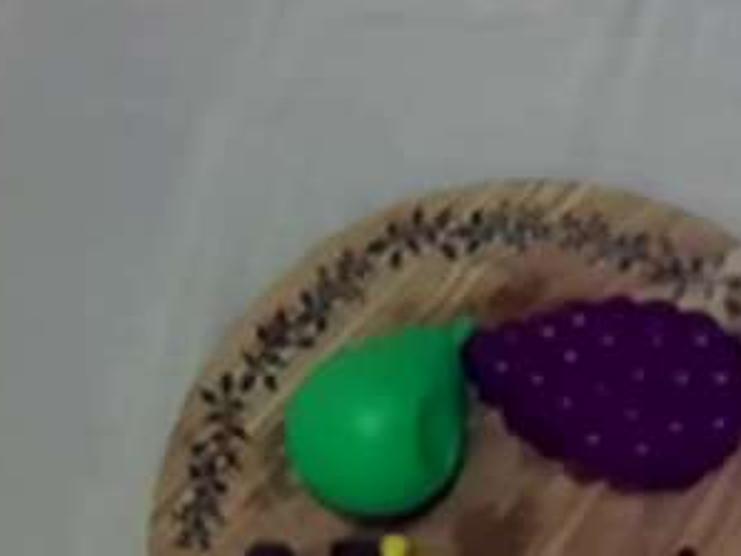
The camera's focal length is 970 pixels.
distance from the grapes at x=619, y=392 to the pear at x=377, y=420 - 9 cm
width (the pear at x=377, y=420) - 7 cm
